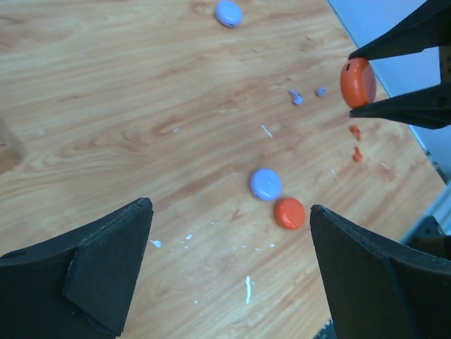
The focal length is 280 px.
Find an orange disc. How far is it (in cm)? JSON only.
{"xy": [289, 210], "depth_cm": 41.0}
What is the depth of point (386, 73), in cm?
72.1
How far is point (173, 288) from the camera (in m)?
0.332
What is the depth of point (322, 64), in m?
0.586
